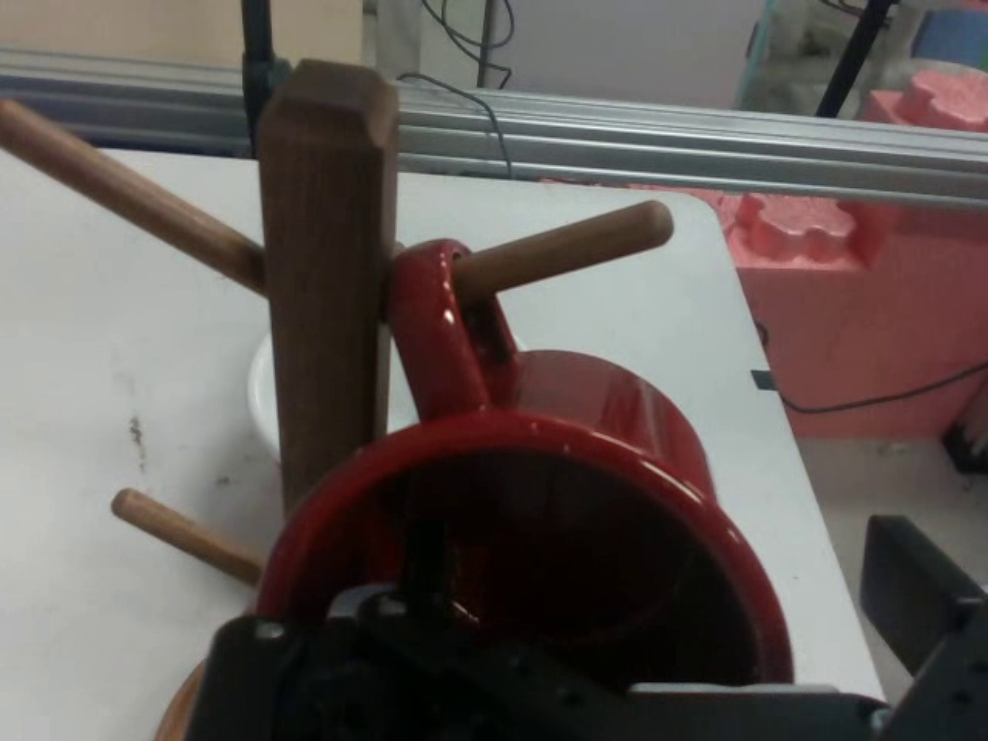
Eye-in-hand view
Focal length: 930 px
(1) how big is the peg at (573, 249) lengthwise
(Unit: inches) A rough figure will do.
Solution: roughly 2 inches
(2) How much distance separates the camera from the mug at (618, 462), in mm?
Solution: roughly 165 millimetres
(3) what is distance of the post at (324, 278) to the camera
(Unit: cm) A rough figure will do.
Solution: roughly 18 centimetres
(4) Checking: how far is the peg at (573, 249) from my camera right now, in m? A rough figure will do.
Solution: roughly 0.18 metres
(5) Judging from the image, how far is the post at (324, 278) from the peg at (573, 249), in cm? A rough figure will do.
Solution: roughly 5 centimetres
